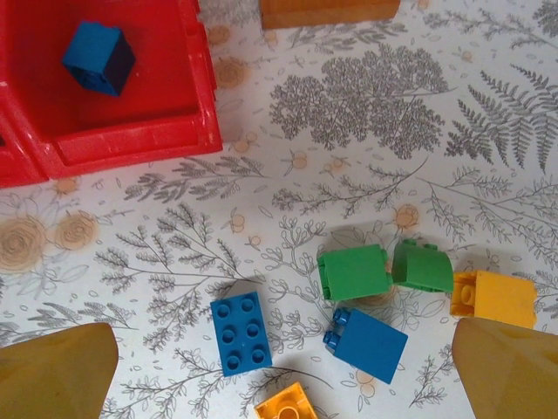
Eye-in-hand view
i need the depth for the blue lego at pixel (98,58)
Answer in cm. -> The camera is separated from the blue lego at pixel (98,58) by 24.7 cm.
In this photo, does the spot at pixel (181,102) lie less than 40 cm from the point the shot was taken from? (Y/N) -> Y.
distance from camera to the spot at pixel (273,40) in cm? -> In this image, the depth of the spot at pixel (273,40) is roughly 29.6 cm.
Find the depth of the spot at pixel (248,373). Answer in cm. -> The distance between the lens and the spot at pixel (248,373) is 23.2 cm.
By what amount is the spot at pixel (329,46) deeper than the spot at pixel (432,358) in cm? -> The depth of the spot at pixel (329,46) exceeds that of the spot at pixel (432,358) by 5.8 cm.
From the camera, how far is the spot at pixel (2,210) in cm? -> In camera coordinates, the spot at pixel (2,210) has a depth of 25.2 cm.
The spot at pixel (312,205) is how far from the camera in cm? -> Relative to the camera, the spot at pixel (312,205) sits at a depth of 26.2 cm.
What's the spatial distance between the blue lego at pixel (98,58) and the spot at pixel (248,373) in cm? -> A straight line from the blue lego at pixel (98,58) to the spot at pixel (248,373) would be 24.9 cm long.
